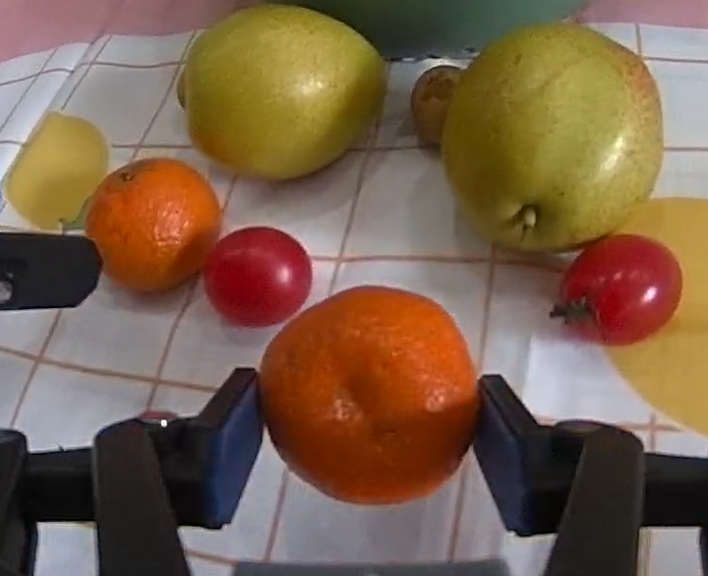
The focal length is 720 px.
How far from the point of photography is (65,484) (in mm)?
88

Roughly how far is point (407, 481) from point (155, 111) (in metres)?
0.22

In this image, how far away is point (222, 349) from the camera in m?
0.22

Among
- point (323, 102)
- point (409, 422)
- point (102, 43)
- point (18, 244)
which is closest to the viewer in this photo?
point (409, 422)

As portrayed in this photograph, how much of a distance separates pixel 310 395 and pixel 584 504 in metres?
0.06

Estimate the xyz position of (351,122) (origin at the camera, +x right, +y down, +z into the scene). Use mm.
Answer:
(-1, -53, 232)

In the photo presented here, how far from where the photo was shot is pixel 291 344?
13.2 cm

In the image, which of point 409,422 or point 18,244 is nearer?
point 409,422

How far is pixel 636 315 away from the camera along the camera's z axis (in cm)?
17.5

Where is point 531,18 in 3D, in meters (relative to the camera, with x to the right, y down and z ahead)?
(0.063, -0.094, 0.243)

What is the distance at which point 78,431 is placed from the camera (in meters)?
0.22

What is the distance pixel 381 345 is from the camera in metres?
0.12

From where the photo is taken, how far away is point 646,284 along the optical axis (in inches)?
6.89

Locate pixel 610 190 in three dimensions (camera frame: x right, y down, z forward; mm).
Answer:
(65, -24, 178)

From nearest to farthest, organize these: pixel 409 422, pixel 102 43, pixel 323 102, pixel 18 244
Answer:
pixel 409 422, pixel 18 244, pixel 323 102, pixel 102 43

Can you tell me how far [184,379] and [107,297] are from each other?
4.6 centimetres

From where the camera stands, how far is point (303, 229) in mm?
239

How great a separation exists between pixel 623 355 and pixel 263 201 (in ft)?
0.42

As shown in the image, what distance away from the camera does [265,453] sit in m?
0.20

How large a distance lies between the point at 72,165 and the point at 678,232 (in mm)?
228

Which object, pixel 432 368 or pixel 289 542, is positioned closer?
pixel 432 368

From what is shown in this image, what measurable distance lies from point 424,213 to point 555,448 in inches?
5.43

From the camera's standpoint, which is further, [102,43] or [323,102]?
[102,43]
